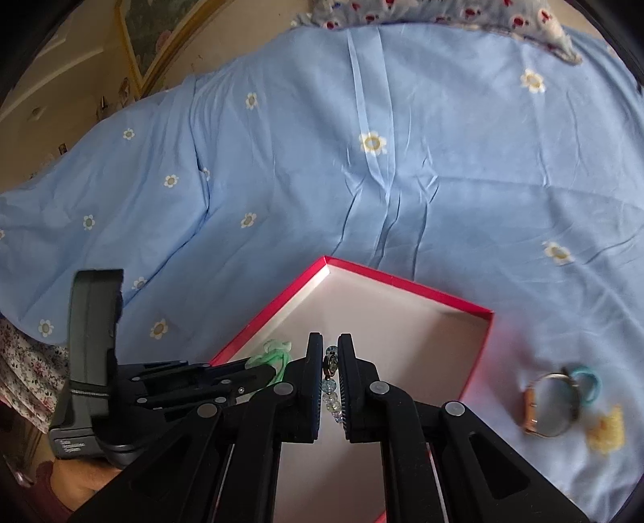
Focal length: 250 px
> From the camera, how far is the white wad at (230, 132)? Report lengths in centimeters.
white wad not visible
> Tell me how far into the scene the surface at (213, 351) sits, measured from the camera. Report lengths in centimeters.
~28.3 centimetres
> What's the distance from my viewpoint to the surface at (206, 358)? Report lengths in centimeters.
~27.9 centimetres
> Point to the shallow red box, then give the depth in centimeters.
(475, 350), 18.4 centimetres
